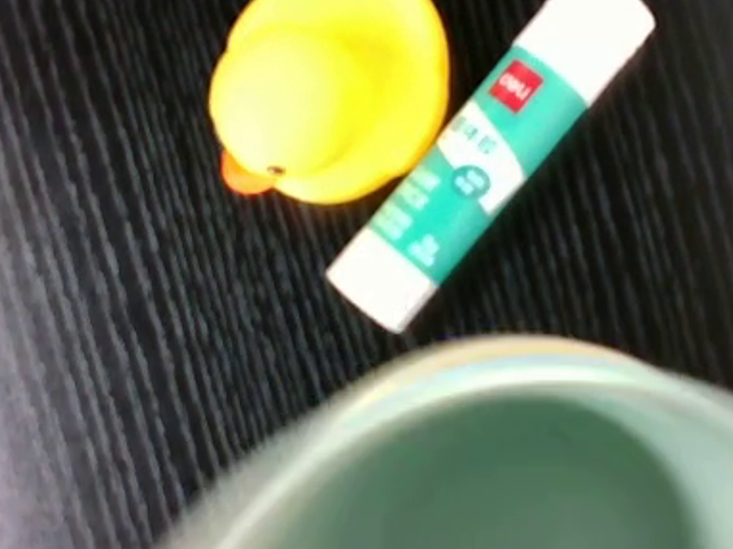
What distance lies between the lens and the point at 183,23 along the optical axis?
29.8 cm

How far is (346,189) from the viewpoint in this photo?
0.909ft

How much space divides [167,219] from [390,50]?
0.07m

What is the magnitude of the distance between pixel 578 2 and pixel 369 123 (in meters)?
0.06

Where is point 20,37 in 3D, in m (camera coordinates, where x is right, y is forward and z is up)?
(-0.088, 0.303, 0.060)

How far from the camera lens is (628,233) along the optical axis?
11.02 inches

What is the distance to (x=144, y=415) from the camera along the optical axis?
29.4 centimetres

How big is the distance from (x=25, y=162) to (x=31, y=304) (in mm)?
37

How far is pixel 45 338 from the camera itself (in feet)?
0.97

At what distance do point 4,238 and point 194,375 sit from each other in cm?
5.9

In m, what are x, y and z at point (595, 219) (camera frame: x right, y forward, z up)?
(0.056, 0.281, 0.013)

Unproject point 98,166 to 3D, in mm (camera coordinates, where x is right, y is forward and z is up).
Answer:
(-68, 299, 27)

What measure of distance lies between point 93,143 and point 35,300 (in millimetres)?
42

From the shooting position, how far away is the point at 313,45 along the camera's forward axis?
257 mm

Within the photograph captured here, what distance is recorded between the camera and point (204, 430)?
11.50 inches

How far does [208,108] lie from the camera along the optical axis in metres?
0.30

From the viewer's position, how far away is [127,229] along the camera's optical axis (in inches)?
11.71

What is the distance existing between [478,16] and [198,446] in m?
0.13
